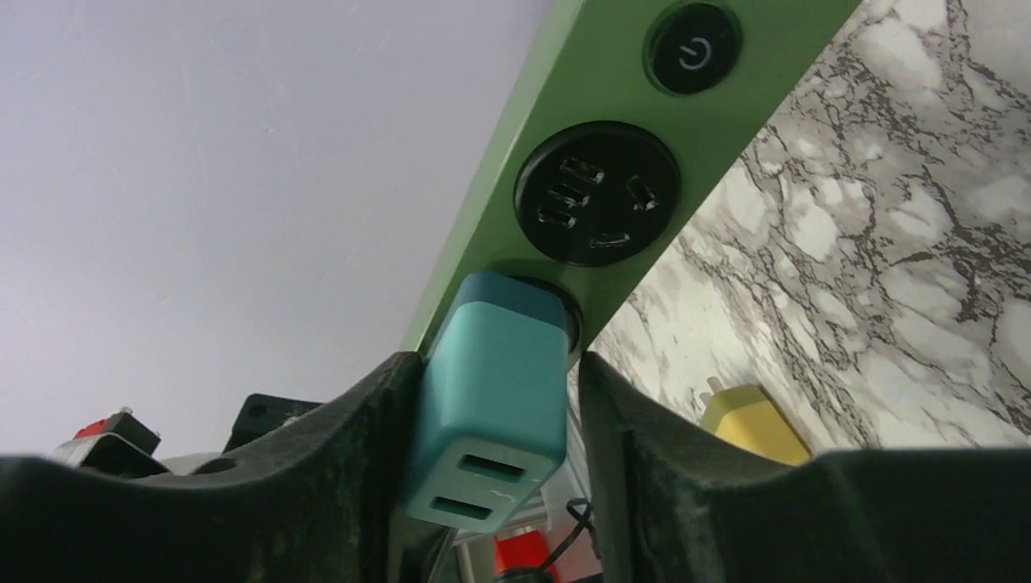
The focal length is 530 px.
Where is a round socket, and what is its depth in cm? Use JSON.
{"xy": [599, 176], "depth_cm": 10.9}
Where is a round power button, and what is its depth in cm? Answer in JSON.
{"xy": [696, 45], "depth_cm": 9.3}
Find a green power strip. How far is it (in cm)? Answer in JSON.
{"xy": [627, 60], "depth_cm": 9.6}
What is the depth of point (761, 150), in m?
0.233
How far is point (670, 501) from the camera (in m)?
0.058
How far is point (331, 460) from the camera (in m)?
0.077
